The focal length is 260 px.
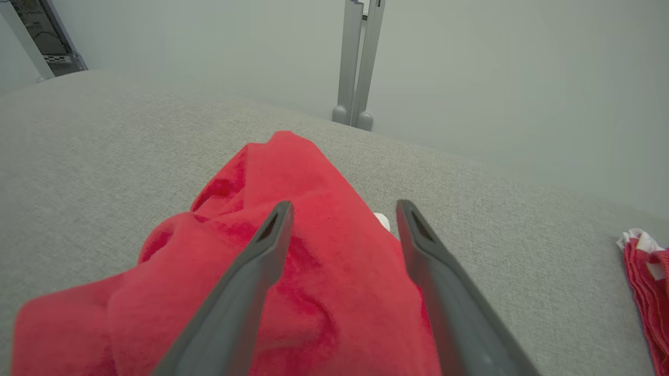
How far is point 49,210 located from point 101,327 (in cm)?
21.5

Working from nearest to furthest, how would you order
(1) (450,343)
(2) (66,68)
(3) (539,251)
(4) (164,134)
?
(1) (450,343), (3) (539,251), (4) (164,134), (2) (66,68)

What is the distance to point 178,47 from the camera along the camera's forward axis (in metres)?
0.709

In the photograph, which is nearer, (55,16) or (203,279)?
(203,279)

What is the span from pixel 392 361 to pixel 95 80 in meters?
0.566

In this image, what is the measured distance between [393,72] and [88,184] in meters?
0.557

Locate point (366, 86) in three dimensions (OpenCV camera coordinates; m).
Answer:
(0.077, -0.238, 0.615)

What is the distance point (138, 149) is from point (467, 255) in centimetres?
34.7

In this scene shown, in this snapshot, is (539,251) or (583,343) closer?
(583,343)

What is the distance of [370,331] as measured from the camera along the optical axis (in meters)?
0.110

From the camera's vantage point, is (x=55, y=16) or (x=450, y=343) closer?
(x=450, y=343)

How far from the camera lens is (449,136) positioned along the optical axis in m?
0.623

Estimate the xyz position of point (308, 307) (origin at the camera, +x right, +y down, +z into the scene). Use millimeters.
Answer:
(-11, 50, 106)

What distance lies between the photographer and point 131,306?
3.33 inches

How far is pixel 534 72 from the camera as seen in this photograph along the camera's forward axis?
1.581 feet

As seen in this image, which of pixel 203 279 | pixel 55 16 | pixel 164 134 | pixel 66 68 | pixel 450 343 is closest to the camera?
pixel 450 343

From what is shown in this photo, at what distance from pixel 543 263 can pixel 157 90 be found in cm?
52.9

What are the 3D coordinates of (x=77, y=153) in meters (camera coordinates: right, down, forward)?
(-0.276, -0.035, 0.266)

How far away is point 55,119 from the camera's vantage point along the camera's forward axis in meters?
0.310

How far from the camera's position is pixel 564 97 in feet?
1.606

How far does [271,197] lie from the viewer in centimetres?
14.2

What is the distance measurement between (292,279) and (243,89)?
0.741 metres

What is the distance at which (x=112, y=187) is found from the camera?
235 millimetres
